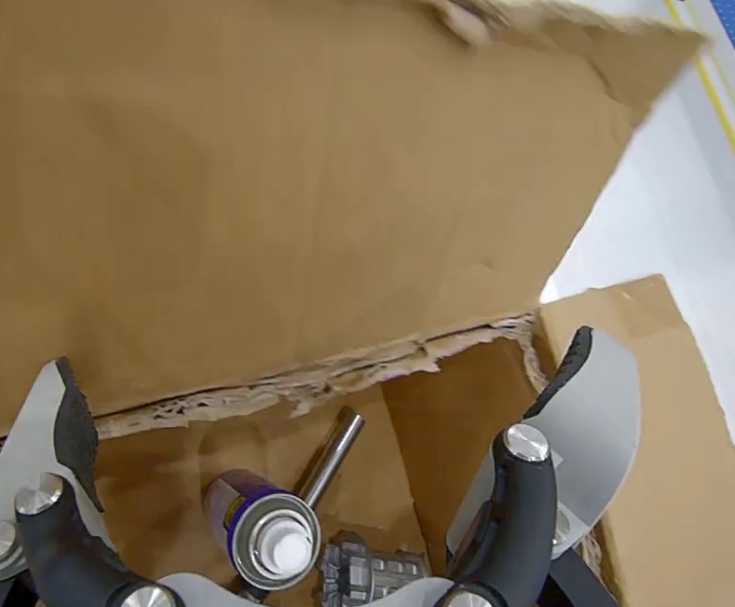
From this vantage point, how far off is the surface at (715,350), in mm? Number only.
1745

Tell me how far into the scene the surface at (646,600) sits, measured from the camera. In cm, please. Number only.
20.0

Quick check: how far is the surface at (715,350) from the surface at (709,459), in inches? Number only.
74.3

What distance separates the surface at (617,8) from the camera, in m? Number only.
2.060

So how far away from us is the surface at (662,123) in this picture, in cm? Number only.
196.6

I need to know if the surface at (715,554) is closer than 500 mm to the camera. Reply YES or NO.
YES

